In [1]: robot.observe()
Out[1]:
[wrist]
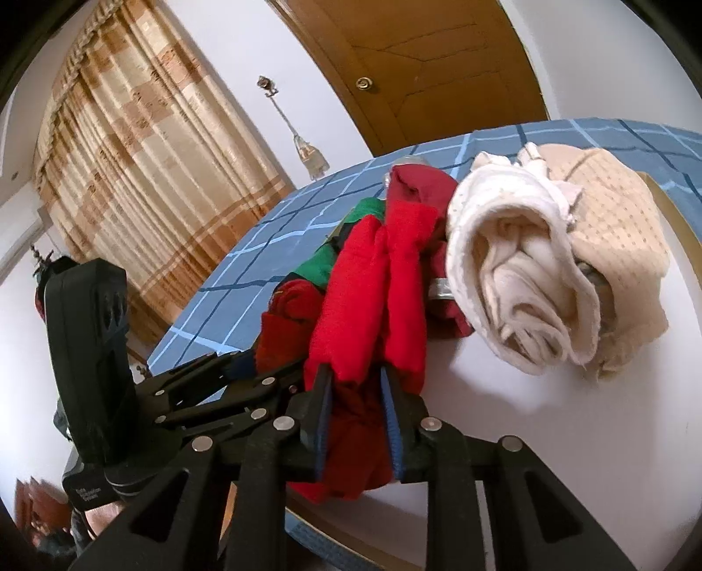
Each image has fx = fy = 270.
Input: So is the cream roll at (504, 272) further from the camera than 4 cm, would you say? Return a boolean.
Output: true
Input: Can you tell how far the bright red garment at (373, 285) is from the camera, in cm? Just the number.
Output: 12.0
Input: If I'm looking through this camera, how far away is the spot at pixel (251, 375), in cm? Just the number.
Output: 17.0
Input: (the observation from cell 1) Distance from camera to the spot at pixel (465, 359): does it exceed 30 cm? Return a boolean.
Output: false
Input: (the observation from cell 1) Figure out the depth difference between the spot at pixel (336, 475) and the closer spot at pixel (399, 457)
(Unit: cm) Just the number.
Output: 2.6
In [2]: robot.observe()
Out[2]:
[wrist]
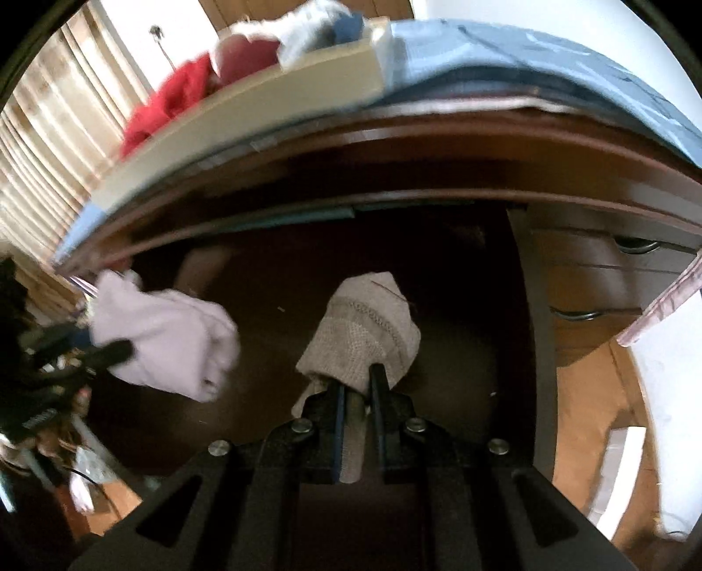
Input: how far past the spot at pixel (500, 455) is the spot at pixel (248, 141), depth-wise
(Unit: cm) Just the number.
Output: 5.6
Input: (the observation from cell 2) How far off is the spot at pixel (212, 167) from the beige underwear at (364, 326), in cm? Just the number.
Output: 12.0
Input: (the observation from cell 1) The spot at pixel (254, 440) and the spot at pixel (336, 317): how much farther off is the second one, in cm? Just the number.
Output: 5.2
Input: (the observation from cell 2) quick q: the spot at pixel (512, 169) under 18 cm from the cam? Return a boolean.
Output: true
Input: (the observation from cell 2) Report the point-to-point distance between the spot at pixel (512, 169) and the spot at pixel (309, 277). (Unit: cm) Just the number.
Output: 20.9
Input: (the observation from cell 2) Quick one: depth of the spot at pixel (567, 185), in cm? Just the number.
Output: 9.4
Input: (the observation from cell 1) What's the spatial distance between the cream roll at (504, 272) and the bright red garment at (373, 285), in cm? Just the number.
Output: 5.7
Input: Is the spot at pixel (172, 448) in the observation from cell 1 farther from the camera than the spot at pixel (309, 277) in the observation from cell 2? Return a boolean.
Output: false
